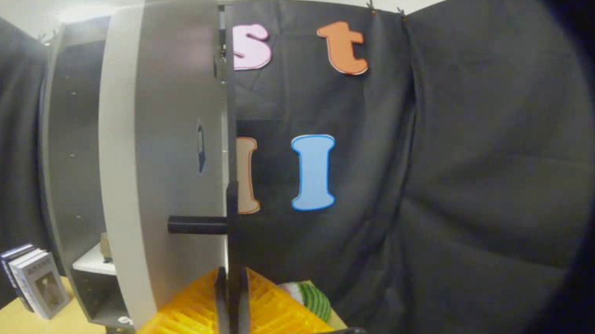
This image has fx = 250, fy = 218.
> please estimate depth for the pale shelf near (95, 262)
377 millimetres
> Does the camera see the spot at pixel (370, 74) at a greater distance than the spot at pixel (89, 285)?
yes
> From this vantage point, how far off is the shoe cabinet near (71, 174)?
395 millimetres
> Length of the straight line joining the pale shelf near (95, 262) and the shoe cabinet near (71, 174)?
234 millimetres
